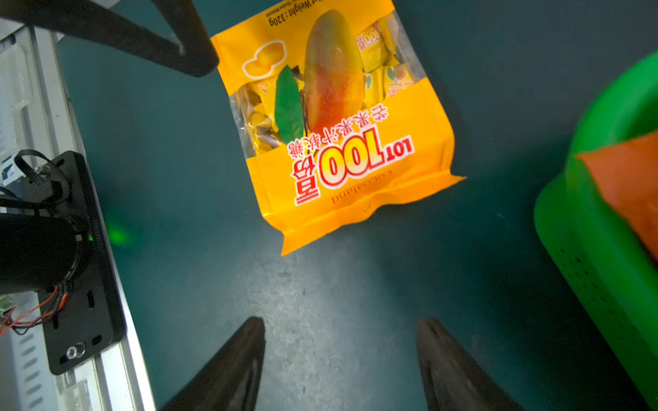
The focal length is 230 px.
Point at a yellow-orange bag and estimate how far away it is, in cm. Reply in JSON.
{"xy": [348, 150], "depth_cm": 15.6}
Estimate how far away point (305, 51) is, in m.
0.17
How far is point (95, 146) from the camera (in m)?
0.26
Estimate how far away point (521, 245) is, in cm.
18.5
